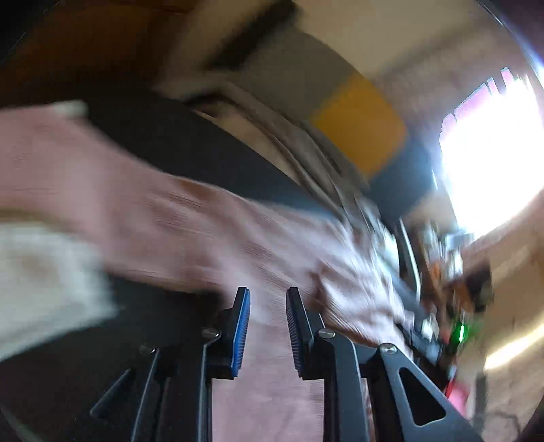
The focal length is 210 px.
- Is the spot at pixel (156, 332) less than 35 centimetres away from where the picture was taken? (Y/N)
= Y
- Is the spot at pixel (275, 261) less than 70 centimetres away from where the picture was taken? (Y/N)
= Y
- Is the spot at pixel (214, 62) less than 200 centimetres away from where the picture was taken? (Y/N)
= Y
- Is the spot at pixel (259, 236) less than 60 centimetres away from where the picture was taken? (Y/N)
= Y
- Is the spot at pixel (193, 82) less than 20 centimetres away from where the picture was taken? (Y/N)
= N
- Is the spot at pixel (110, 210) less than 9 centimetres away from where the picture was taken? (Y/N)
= N
